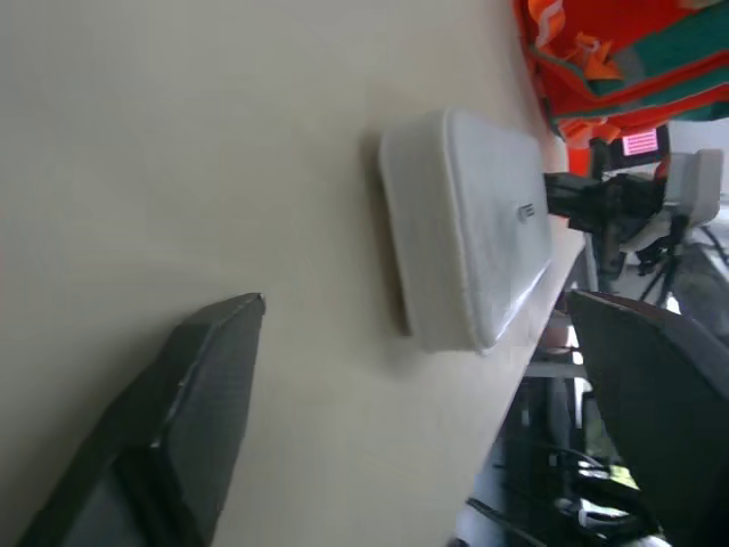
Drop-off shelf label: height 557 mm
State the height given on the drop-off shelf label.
The drop-off shelf label gives a height of 557 mm.
How far into the scene is the spot at pixel 121,309, counting from the camera, in centimetres?
8.0
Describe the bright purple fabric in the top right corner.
The fabric in the top right corner is actually orange-red and green, not purple.
Looking at this photo, what's the depth of the spot at pixel 601,92, in centimetres?
43.3
What distance separates the spot at pixel 441,269 from the box located at 467,227, in centimetres?
1.6
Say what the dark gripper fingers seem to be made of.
They seem to be made of hard plastic.
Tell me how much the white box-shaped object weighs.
Can't tell from the photo.
Seen from the camera, which is farther off, the box located at 467,227 or the spot at pixel 656,334?
box located at 467,227
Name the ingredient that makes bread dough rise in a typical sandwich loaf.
Yeast.
